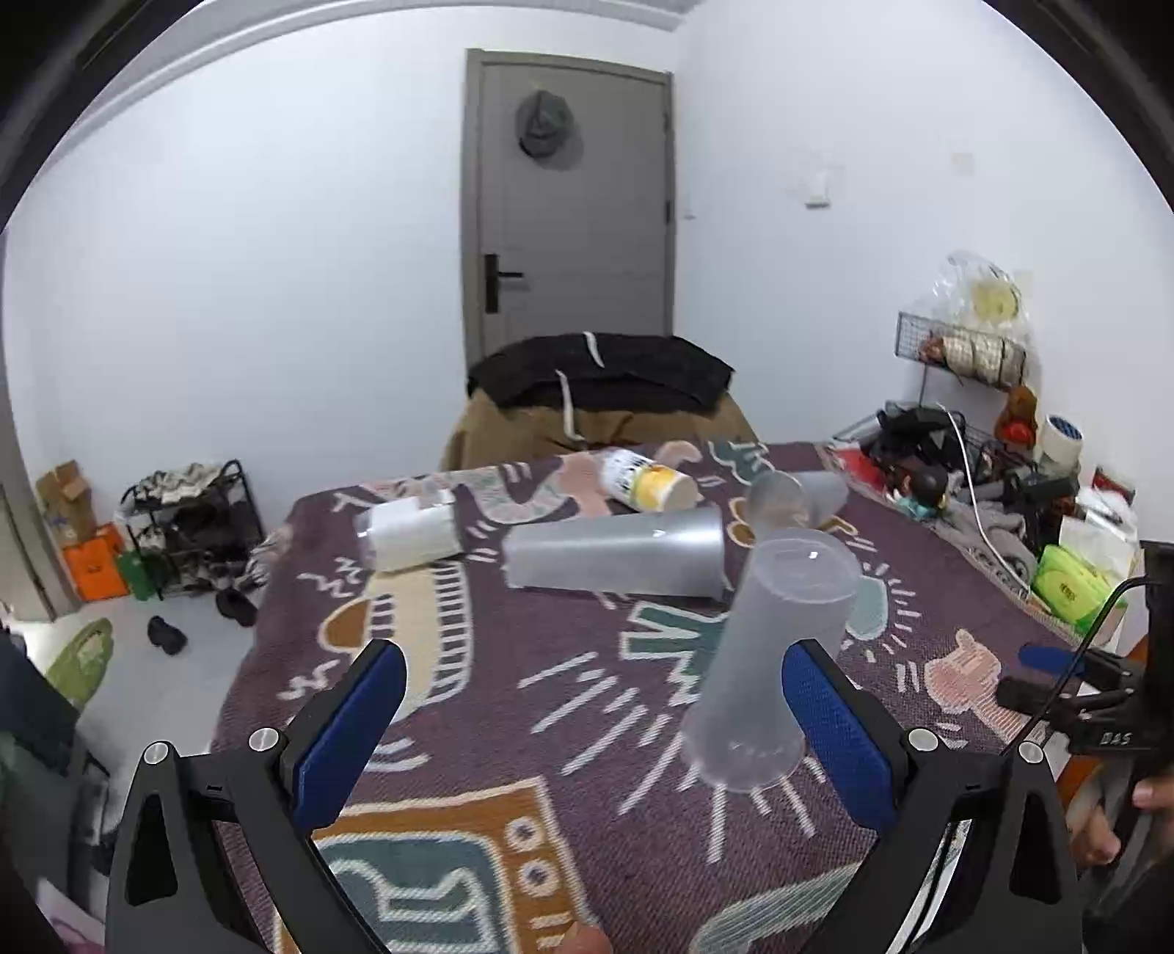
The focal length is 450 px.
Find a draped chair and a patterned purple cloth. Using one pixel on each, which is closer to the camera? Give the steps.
Draped chair: pixel (601, 396), depth ≈ 82.0 cm
Patterned purple cloth: pixel (572, 704), depth ≈ 30.3 cm
Compare the depths: 30.3 < 82.0
Closer: patterned purple cloth
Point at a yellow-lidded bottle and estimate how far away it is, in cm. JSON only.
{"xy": [645, 481], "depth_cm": 50.7}
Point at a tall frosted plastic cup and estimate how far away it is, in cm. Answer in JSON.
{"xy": [771, 654], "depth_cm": 19.5}
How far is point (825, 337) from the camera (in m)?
1.091
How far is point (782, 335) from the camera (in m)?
1.257
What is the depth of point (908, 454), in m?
0.625
